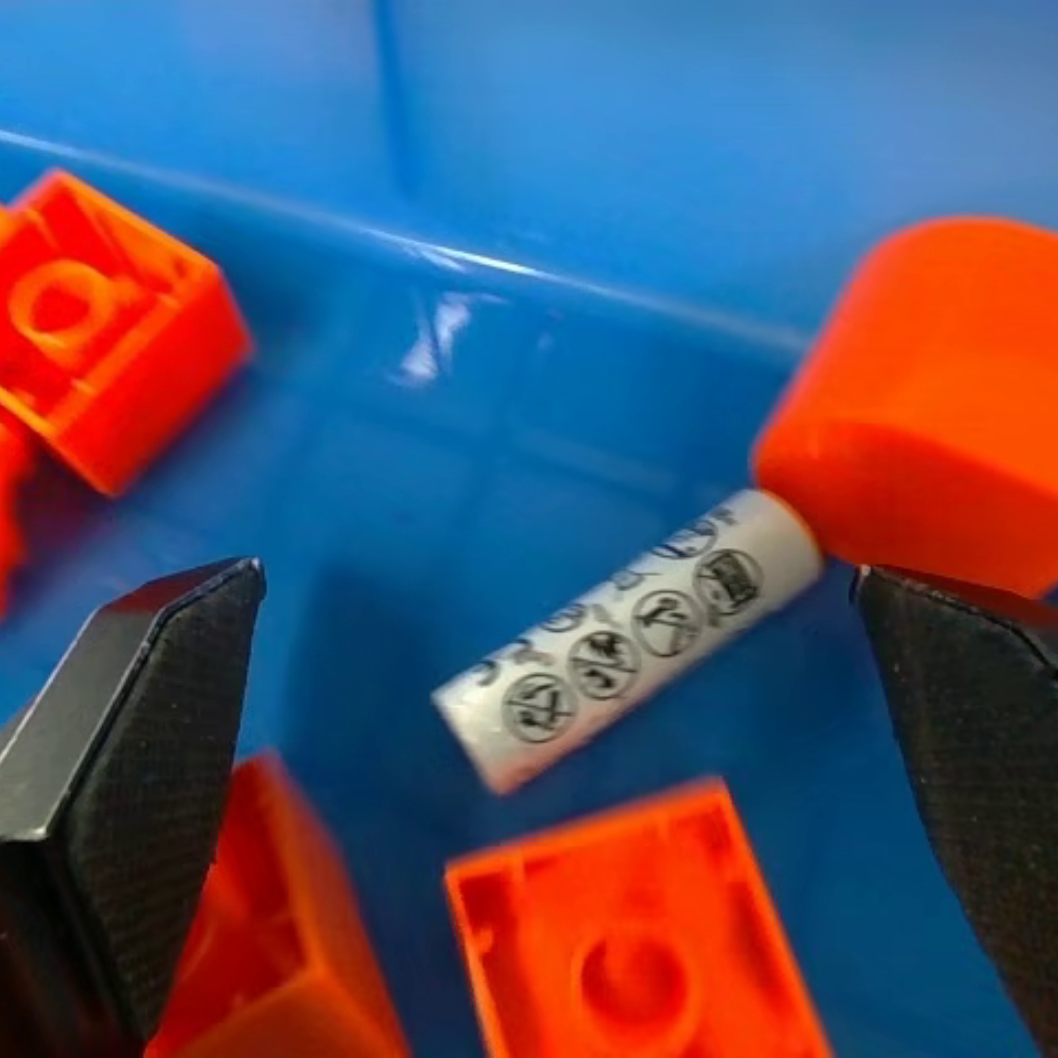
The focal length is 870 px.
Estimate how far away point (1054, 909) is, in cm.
6.6
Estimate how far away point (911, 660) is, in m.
0.086
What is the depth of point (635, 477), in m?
0.122
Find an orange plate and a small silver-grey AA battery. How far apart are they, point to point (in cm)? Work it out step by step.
Orange plate: pixel (618, 931), depth ≈ 8.4 cm
Small silver-grey AA battery: pixel (545, 693), depth ≈ 9.9 cm
Difference across the image ≈ 2.1 cm
Depth difference = 9.9 - 8.4 = 1.5 cm
Total distance = sqrt(difference across the image^2 + depth difference^2) = sqrt(2.1^2 + 1.5^2) = 2.6 cm
